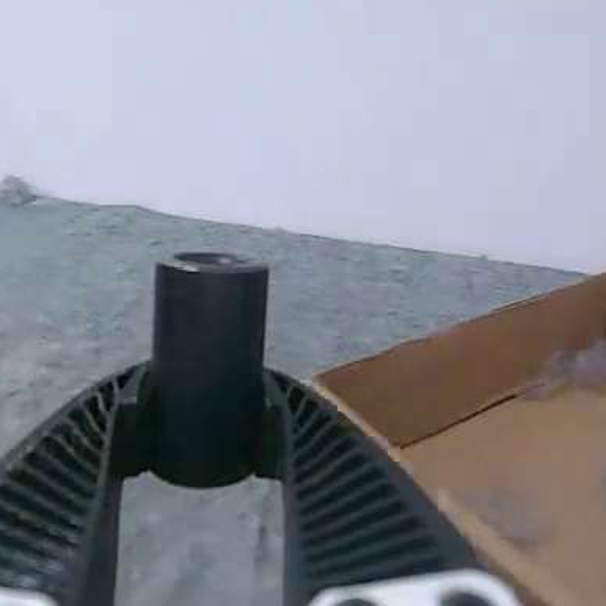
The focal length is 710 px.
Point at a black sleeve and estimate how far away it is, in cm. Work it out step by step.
Position in the image: (209, 352)
Edge pixels: (149, 368), (262, 372)
Span in pixels = sqrt((262 - 149)**2 + (372 - 368)**2) = 113 px
True span ~ 1.9 cm
Depth = focal length * true span / span in pixels = 710 * 1.9 / 113 = 11.9 cm
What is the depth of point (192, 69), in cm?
57.1
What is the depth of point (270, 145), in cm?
56.4
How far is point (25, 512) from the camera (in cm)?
8.6
